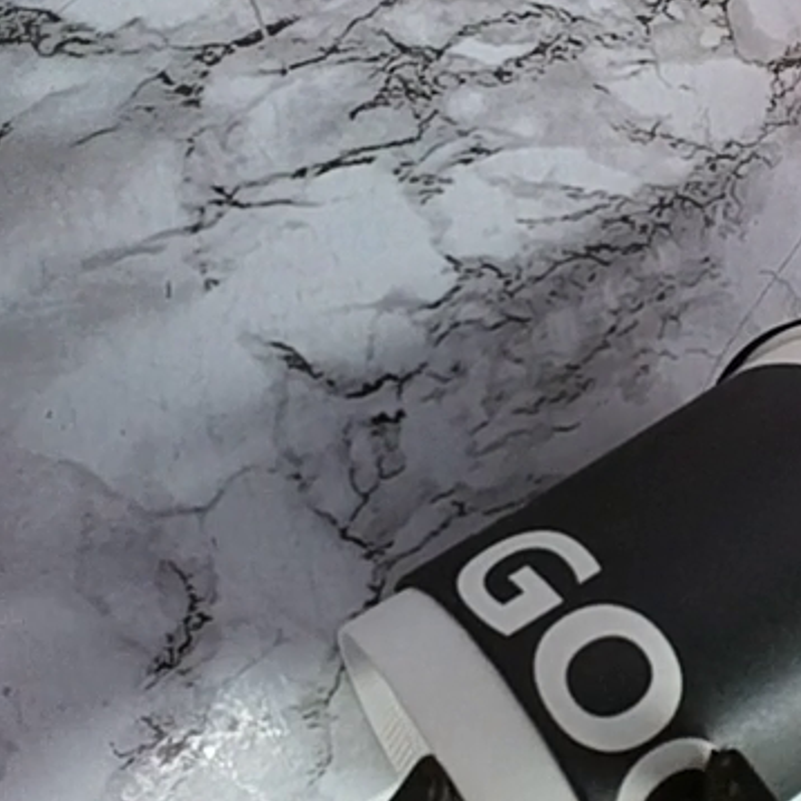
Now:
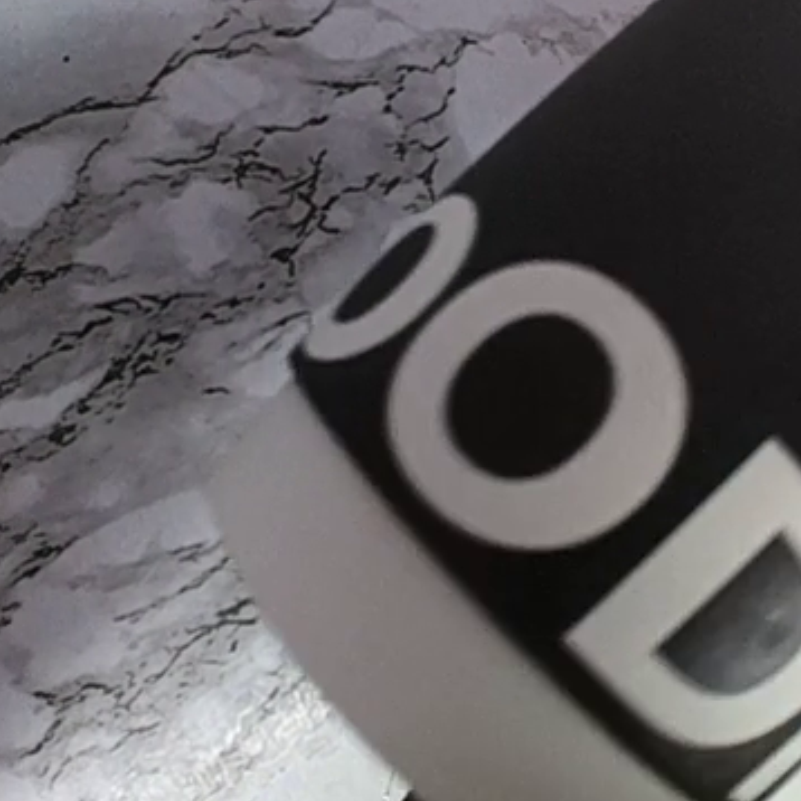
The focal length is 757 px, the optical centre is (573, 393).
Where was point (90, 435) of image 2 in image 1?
[520, 82]
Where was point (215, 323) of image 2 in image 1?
[603, 45]
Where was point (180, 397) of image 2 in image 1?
[579, 82]
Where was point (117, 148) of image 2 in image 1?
out of view
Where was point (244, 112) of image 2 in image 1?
out of view
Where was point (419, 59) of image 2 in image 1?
out of view
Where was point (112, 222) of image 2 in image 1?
out of view
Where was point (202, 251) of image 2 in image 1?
out of view
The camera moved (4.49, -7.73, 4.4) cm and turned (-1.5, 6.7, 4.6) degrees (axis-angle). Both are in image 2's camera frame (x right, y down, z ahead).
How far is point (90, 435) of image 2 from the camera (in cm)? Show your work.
Match in image 1: (520, 82)
Lens distortion: too large to triangulate
Depth ≈ 10.8 cm
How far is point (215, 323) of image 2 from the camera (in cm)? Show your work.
Match in image 1: (603, 45)
Lens distortion: too large to triangulate
Depth ≈ 12.6 cm
